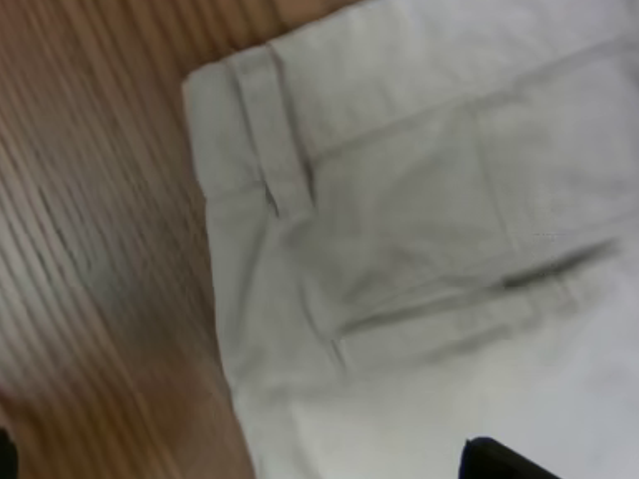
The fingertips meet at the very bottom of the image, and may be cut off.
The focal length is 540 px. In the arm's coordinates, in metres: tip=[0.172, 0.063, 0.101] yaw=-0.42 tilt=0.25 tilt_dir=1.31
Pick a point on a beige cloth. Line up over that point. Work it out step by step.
Beige cloth: pixel (483, 149)
Spot straight below the gripper: (249, 297)
Gap right in the image ≈ 0.081 m
Gap up in the image ≈ 0.055 m
Image right, in the arm's axes = (cos(yaw), sin(yaw)) = (cos(-0.42), sin(-0.42)) = (0.913, -0.408)
Image up, in the arm's axes = (-sin(yaw), cos(yaw)) = (0.408, 0.913)
Move = gap right · image right + gap up · image up = 0.081 · (0.913, -0.408) + 0.055 · (0.408, 0.913) = (0.096, 0.017) m
New position = tip + move = (0.172, 0.063) + (0.096, 0.017) = (0.268, 0.080) m
Distance to move = √(0.096² + 0.017²) = 0.097 m
Lined up already (within 0.02 m)? 0.097 ≥ 0.02, so no
